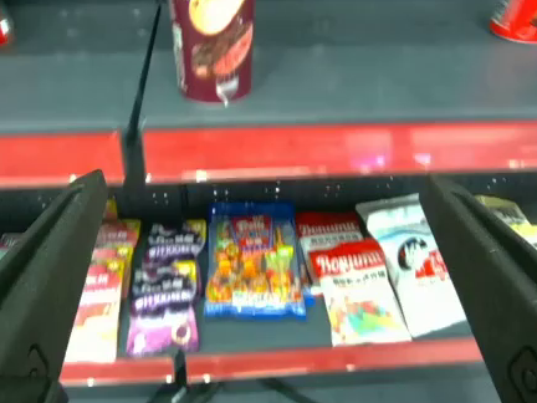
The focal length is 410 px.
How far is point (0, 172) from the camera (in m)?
0.322
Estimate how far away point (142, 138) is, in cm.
31.7
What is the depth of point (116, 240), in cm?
71.3
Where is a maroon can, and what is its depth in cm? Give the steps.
Location: (210, 36)
Edge pixels: (173, 39), (254, 39)
Size in the image = 254 - 173 = 81 px
True size ~ 6.2 cm
Depth = focal length * true size / size in the image = 410 * 6.2 / 81 = 31.4 cm
